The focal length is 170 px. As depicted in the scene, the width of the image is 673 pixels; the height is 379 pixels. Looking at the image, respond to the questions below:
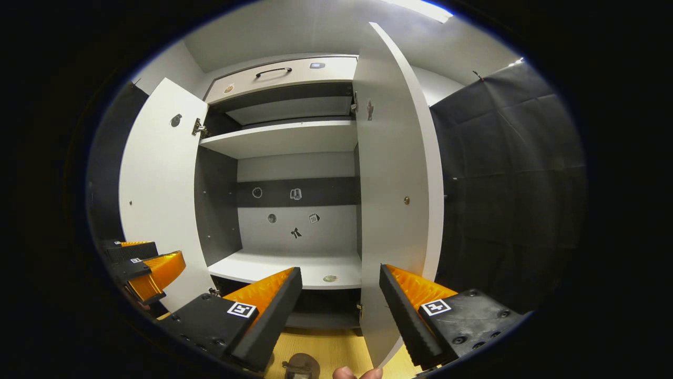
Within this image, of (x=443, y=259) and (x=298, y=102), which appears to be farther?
(x=443, y=259)

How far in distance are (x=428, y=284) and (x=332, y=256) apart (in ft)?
1.842

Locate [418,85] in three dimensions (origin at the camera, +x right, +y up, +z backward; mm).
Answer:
(71, 108, -106)

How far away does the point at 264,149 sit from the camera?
1.842ft

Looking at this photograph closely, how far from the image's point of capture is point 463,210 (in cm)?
76.5

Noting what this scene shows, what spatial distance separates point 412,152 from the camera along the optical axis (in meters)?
0.123

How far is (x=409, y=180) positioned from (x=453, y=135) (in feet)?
3.438

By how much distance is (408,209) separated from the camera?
135 millimetres

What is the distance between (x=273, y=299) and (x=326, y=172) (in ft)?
2.016

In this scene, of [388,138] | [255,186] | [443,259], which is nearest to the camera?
[388,138]

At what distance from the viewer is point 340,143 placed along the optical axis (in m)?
0.555

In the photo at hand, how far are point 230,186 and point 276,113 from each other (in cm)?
38.3

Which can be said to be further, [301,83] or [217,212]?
[217,212]

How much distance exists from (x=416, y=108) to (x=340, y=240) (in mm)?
633

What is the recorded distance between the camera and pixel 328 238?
0.664m

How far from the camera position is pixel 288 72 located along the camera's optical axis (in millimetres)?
361

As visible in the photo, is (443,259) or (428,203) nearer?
(428,203)

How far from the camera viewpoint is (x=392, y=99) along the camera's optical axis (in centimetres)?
14.4

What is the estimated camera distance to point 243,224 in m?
0.656

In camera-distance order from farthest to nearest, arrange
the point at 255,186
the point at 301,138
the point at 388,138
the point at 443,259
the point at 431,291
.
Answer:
the point at 443,259 > the point at 255,186 > the point at 301,138 > the point at 388,138 > the point at 431,291

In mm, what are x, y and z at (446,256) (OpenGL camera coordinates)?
(699, -454, -843)

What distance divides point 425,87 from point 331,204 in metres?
1.484

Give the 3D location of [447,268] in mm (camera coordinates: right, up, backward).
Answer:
(707, -545, -815)
